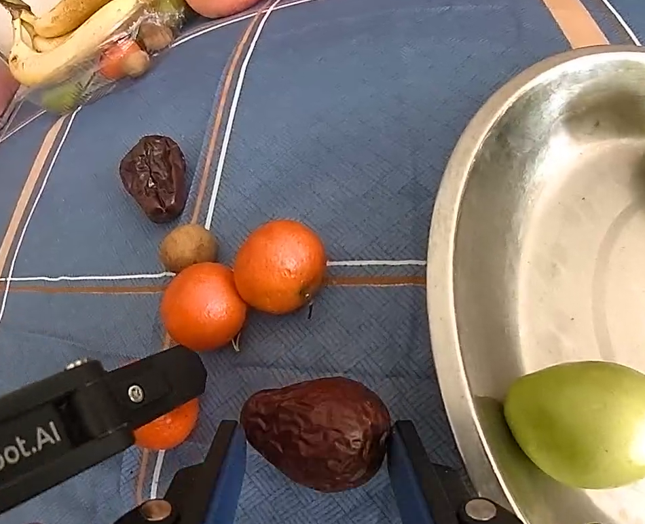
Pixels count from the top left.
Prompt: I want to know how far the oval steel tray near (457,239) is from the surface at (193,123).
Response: Around 18.8 centimeters.

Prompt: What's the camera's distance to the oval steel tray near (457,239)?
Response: Around 12.5 centimeters.

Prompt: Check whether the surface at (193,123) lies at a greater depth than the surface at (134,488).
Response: Yes.

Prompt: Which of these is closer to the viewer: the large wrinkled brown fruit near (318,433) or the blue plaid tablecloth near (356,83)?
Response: The large wrinkled brown fruit.

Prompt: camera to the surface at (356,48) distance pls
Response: Around 22.1 centimeters.

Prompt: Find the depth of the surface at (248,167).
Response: Around 21.0 centimeters.

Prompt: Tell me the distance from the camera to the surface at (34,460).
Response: Around 5.7 centimeters.

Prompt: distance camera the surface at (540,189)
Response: Around 14.8 centimeters.

